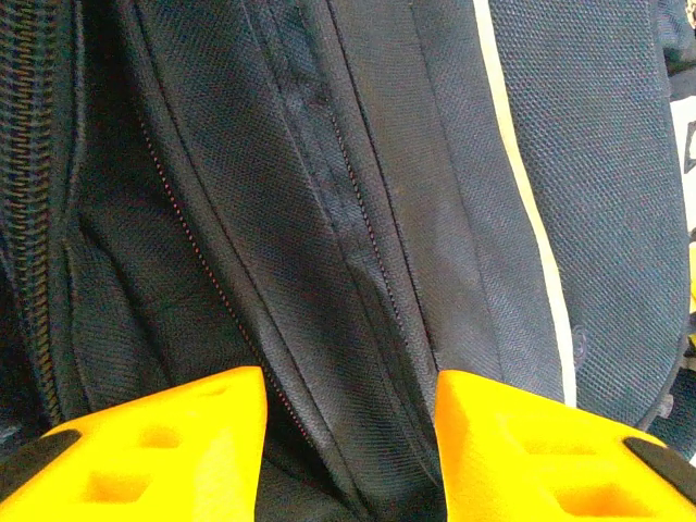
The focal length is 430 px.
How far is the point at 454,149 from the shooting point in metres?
0.114

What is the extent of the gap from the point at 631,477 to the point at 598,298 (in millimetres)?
116

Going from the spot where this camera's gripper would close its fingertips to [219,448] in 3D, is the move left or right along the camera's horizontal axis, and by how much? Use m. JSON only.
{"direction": "left", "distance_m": 0.021}

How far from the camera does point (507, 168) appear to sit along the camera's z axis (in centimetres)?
12.4

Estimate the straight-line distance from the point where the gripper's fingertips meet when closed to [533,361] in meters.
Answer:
0.066

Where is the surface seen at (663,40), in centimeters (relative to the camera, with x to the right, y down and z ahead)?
(13.3, -9.1, 17.6)

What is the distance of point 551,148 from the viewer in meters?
0.137

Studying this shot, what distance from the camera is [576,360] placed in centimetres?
15.5

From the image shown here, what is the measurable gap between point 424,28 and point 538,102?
50 millimetres

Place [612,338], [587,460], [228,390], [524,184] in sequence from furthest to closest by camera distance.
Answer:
1. [612,338]
2. [524,184]
3. [228,390]
4. [587,460]

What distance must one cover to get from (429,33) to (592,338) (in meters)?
0.123

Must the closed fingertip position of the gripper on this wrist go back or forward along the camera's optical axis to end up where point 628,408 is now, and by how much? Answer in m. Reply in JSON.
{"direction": "forward", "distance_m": 0.073}

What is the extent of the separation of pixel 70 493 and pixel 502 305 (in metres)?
0.107

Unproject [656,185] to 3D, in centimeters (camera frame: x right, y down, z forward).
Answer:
(12.4, -2.9, 16.9)

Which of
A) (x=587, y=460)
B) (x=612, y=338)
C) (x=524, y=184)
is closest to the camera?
(x=587, y=460)

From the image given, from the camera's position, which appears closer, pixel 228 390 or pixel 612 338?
pixel 228 390

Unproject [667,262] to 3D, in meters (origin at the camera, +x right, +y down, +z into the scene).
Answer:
(0.132, 0.001, 0.174)

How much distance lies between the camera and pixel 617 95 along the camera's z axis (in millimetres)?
155

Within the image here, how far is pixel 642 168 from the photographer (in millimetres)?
164

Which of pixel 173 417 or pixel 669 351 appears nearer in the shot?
pixel 173 417

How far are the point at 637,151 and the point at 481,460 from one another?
0.498ft

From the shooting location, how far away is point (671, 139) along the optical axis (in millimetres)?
172

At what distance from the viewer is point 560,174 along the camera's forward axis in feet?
0.458

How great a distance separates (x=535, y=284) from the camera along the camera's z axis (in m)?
0.128

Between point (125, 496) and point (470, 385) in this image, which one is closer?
point (125, 496)

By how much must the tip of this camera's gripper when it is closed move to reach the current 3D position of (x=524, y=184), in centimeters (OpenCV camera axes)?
(5.2, -5.2, 3.2)

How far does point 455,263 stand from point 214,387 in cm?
6.6
